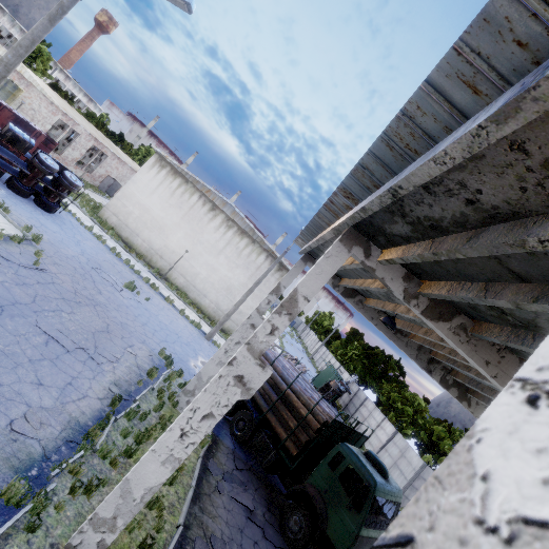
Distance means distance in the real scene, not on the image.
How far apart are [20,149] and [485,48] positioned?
2358cm

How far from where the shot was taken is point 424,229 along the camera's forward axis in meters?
4.61

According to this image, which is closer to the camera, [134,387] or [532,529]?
[532,529]

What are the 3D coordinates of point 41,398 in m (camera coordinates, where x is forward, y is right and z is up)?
(8.74, -5.94, -3.15)

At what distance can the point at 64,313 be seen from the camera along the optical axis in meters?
12.9

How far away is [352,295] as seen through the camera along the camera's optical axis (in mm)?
13549

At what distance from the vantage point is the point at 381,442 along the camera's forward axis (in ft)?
105

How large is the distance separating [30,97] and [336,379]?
41885mm

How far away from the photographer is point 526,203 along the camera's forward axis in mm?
2848

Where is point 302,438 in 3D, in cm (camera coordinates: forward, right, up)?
(1270, 106, -606)

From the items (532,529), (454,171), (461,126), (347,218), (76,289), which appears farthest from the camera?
(76,289)

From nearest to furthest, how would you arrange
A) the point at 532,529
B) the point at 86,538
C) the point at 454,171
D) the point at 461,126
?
the point at 532,529 → the point at 461,126 → the point at 454,171 → the point at 86,538

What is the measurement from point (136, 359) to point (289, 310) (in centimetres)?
1016

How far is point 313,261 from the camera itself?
1351 cm

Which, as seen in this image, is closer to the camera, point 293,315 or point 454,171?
point 454,171

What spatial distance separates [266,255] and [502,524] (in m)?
29.5

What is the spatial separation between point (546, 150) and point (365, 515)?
1165 cm

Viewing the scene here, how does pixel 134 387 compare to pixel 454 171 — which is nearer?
pixel 454 171

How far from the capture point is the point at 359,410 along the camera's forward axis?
39315 mm

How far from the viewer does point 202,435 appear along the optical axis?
253 inches

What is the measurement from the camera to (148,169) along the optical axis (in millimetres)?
29722

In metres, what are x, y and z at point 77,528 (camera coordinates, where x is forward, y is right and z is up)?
(6.80, -3.86, -4.96)

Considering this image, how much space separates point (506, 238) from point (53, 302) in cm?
1449
